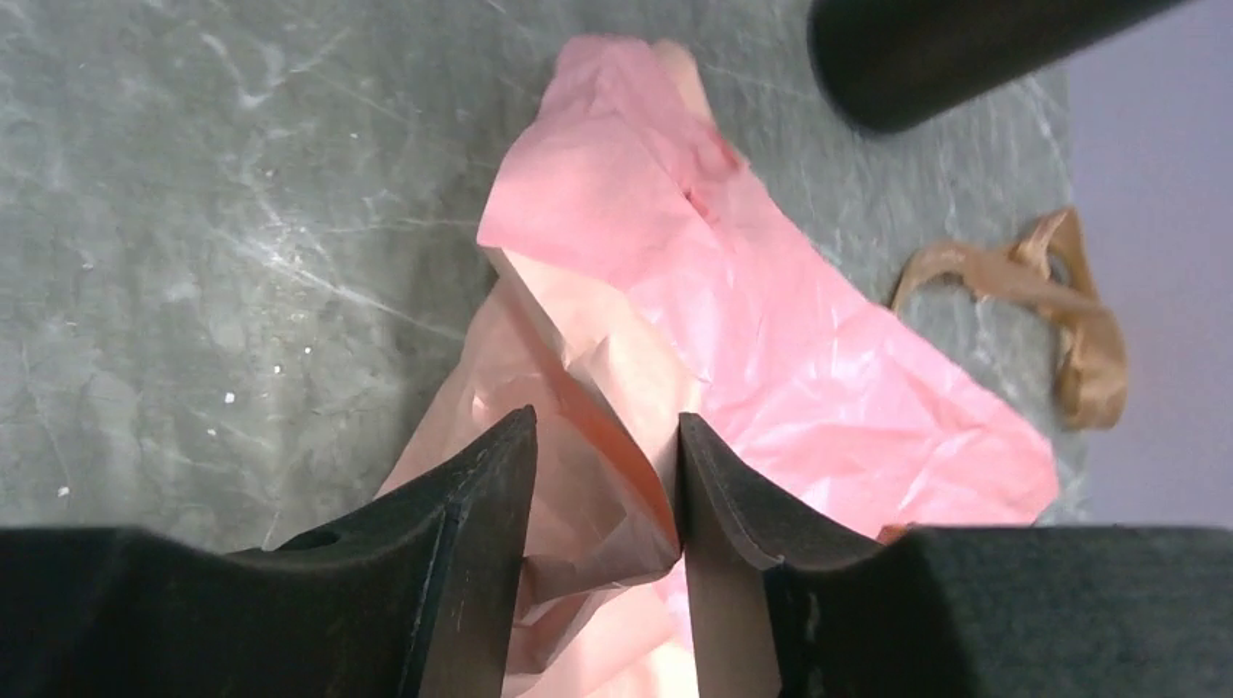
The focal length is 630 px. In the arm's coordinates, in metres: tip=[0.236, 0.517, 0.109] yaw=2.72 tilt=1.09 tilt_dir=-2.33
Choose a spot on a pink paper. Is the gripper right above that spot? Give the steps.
Pink paper: at (669, 309)
Going straight down, the gripper lands at: (603, 425)
Offset right in the image: about 0.026 m
Offset up in the image: about 0.032 m
Image right, in the arm's axes = (cos(yaw), sin(yaw)) = (cos(2.72), sin(2.72)) = (-0.912, 0.409)
Image up, in the arm's axes = (-sin(yaw), cos(yaw)) = (-0.409, -0.912)
Move = offset right * image right + offset up * image up = 0.026 * (-0.912, 0.409) + 0.032 * (-0.409, -0.912) = (-0.037, -0.019) m
Goal = tip + move = (0.236, 0.517) + (-0.037, -0.019) = (0.199, 0.498) m
Distance to move = sqrt((-0.037)^2 + (-0.019)^2) = 0.042 m
Lined up (within 0.02 m)? 0.042 >= 0.02, so no
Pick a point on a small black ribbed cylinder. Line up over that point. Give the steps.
Small black ribbed cylinder: at (909, 54)
Going straight down, the gripper lands at: (603, 425)
Offset right in the image: about 0.203 m
Offset up in the image: about 0.185 m
Image right, in the arm's axes = (cos(yaw), sin(yaw)) = (cos(2.72), sin(2.72)) = (-0.912, 0.409)
Image up, in the arm's axes = (-sin(yaw), cos(yaw)) = (-0.409, -0.912)
Move = offset right * image right + offset up * image up = 0.203 * (-0.912, 0.409) + 0.185 * (-0.409, -0.912) = (-0.261, -0.086) m
Goal = tip + move = (0.236, 0.517) + (-0.261, -0.086) = (-0.025, 0.431) m
Distance to move = sqrt((-0.261)^2 + (-0.086)^2) = 0.275 m
Lined up before moving (within 0.02 m)? 0.275 >= 0.02, so no
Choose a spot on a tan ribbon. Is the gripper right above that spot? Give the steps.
Tan ribbon: at (1008, 275)
Going straight down, the gripper lands at: (603, 425)
Offset right in the image: about 0.371 m
Offset up in the image: about 0.101 m
Image right, in the arm's axes = (cos(yaw), sin(yaw)) = (cos(2.72), sin(2.72)) = (-0.912, 0.409)
Image up, in the arm's axes = (-sin(yaw), cos(yaw)) = (-0.409, -0.912)
Move = offset right * image right + offset up * image up = 0.371 * (-0.912, 0.409) + 0.101 * (-0.409, -0.912) = (-0.380, 0.060) m
Goal = tip + move = (0.236, 0.517) + (-0.380, 0.060) = (-0.144, 0.577) m
Distance to move = sqrt((-0.380)^2 + 0.060^2) = 0.385 m
Lined up (within 0.02 m)? 0.385 >= 0.02, so no
